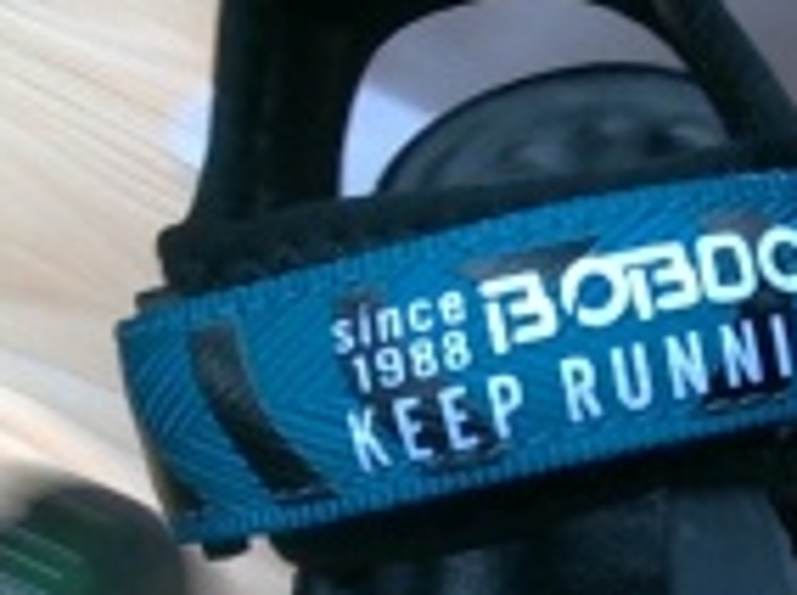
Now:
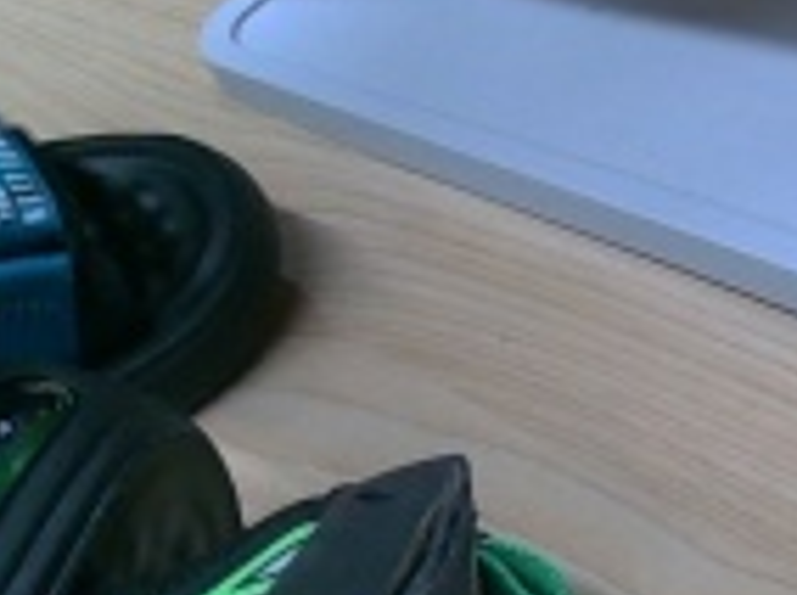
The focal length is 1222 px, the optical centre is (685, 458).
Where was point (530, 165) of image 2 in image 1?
hidden
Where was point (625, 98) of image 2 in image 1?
hidden
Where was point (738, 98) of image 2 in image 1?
hidden
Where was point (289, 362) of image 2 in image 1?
hidden
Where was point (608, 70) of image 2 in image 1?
hidden
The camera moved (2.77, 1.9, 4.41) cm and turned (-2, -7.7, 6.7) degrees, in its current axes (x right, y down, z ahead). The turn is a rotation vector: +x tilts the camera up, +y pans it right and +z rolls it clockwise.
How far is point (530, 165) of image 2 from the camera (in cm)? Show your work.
Same point in image 1: hidden, so can't triangulate
Depth ≈ 27.9 cm
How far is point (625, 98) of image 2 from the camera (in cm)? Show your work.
Same point in image 1: hidden, so can't triangulate
Depth ≈ 28.8 cm
